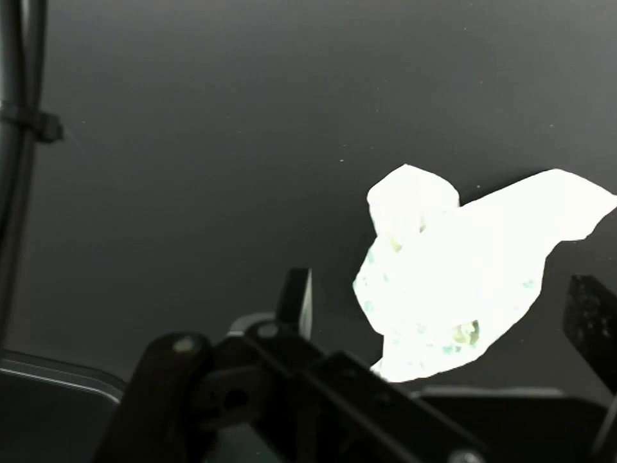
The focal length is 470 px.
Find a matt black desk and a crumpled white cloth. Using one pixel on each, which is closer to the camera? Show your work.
Matt black desk: at (195, 193), depth: about 43.7 cm
Crumpled white cloth: at (484, 258), depth: about 38.9 cm
Compare the depths: 38.9 < 43.7
Closer: crumpled white cloth
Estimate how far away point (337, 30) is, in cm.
37.7
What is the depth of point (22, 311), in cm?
50.2
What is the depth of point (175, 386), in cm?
9.3
